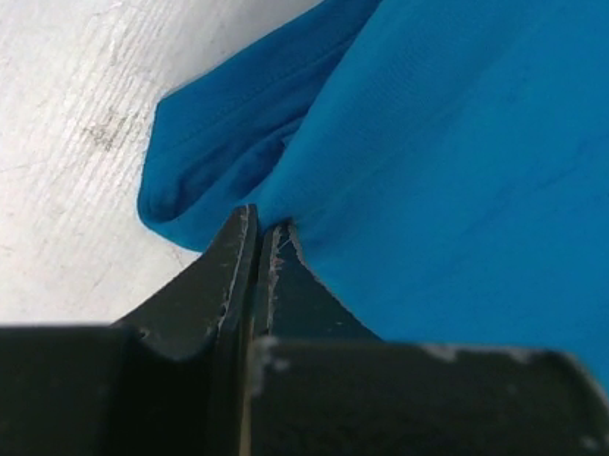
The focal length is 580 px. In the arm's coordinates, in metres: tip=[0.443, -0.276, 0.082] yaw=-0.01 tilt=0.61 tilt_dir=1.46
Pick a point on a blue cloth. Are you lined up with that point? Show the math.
Blue cloth: at (501, 134)
Going straight down, the gripper lands at: (259, 167)
Error right in the picture ≈ 0.079 m
Error up in the picture ≈ 0.014 m
Picture right, in the arm's axes = (cos(yaw), sin(yaw)) = (cos(-0.01), sin(-0.01)) = (1.000, -0.010)
Picture up, in the arm's axes = (-sin(yaw), cos(yaw)) = (0.010, 1.000)
Move = error right * picture right + error up * picture up = 0.079 * (1.000, -0.010) + 0.014 * (0.010, 1.000) = (0.079, 0.013) m
Goal = tip + move = (0.443, -0.276) + (0.079, 0.013) = (0.522, -0.263) m
Length of the move = sqrt(0.079^2 + 0.013^2) = 0.080 m
Lined up (within 0.02 m)? 0.080 >= 0.02, so no
